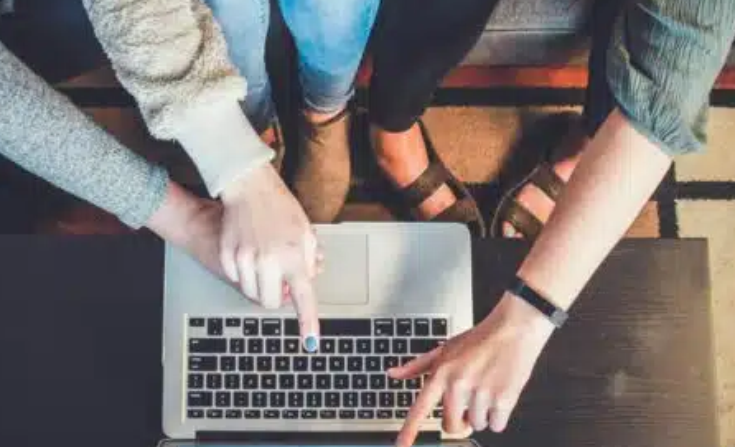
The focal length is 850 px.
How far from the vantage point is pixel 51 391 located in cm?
79

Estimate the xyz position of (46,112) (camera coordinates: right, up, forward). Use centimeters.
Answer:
(-29, 10, 76)

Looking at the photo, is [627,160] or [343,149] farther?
[343,149]

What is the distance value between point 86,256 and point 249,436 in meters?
0.23

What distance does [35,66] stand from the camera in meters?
0.99

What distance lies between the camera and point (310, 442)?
0.79 m

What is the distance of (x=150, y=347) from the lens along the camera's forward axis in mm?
802

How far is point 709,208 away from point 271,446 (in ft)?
2.88

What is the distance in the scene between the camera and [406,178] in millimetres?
1264

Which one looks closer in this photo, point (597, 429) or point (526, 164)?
point (597, 429)

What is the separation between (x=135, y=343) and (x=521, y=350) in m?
0.36

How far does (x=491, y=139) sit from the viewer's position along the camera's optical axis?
1.36 metres

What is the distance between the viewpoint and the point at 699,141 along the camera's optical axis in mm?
795

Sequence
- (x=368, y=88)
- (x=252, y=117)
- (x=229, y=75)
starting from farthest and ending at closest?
1. (x=368, y=88)
2. (x=252, y=117)
3. (x=229, y=75)

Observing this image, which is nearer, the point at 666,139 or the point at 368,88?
the point at 666,139

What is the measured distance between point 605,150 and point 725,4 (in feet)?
0.53

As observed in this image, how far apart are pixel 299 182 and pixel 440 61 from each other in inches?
11.6

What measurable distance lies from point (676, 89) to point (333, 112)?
494mm

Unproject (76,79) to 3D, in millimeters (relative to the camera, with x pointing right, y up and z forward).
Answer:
(-459, 227, 1312)

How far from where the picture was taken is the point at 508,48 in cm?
120

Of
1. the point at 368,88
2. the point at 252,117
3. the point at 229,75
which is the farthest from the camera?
the point at 368,88

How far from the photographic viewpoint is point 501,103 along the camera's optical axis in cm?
136

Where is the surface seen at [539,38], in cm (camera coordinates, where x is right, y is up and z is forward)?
(23, 25, 117)
